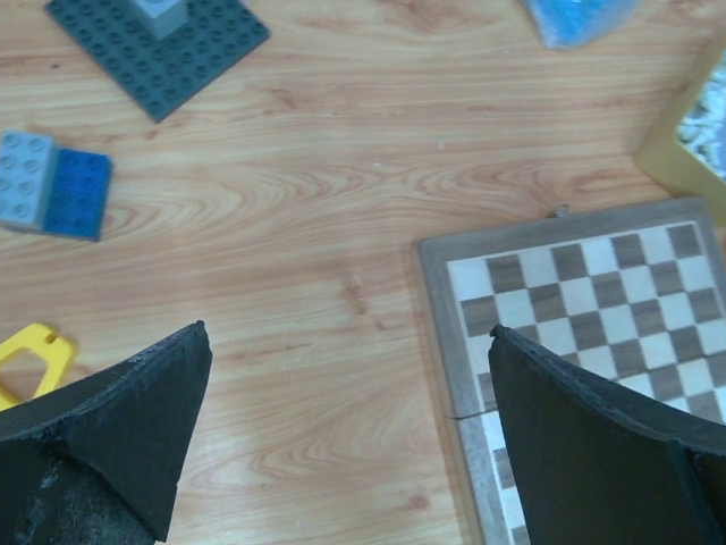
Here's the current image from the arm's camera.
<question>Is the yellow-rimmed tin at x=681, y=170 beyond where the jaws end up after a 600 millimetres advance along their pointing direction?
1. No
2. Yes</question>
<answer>1</answer>
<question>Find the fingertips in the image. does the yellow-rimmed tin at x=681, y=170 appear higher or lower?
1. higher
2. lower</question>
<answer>1</answer>
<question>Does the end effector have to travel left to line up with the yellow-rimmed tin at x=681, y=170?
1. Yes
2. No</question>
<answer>2</answer>
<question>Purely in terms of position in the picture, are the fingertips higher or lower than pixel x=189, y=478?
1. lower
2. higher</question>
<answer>2</answer>
